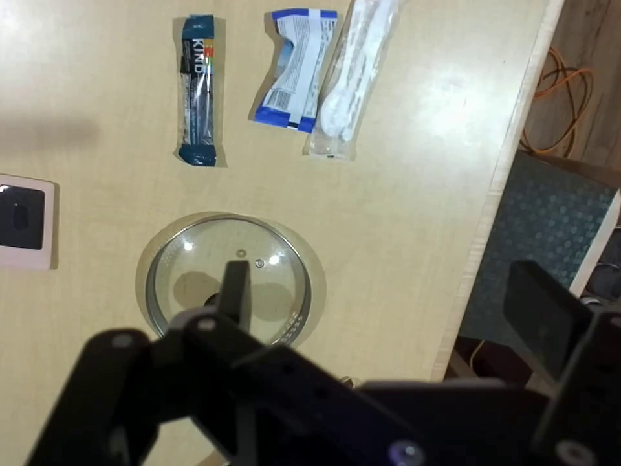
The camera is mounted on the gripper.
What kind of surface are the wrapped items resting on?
They are on a light, wood-toned tabletop.
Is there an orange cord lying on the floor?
Yes, an orange cord is on the floor at the right.
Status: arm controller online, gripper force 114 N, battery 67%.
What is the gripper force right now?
114 N
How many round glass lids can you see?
There is one round glass lid.
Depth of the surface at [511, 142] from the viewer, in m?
0.597
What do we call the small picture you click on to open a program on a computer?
An icon
